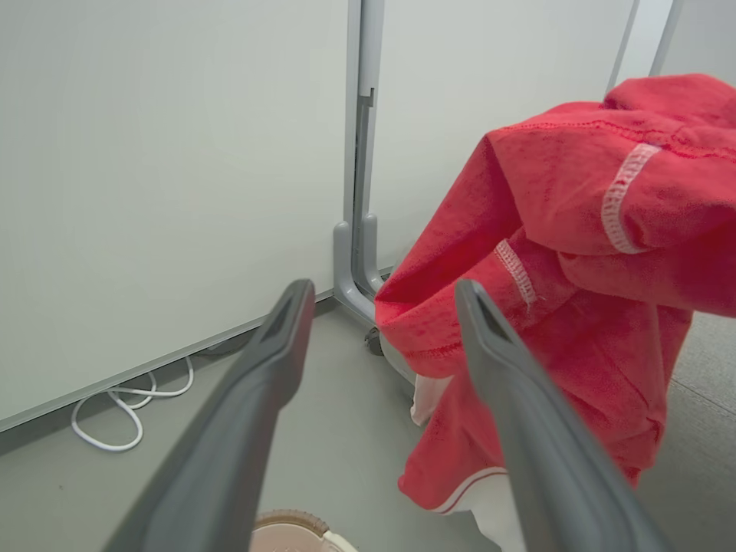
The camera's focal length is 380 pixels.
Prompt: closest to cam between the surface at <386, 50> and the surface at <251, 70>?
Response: The surface at <251, 70>.

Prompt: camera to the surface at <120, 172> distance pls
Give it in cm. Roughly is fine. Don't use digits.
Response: Fifty centimetres.

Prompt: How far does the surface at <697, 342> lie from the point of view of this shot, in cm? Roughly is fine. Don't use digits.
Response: Thirty-two centimetres.

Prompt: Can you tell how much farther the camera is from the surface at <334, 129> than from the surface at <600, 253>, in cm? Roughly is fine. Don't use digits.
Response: Fifty-seven centimetres.

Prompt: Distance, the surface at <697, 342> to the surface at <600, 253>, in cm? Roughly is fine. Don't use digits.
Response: Thirty-two centimetres.

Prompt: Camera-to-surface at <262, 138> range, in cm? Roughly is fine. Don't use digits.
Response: Sixty-one centimetres.

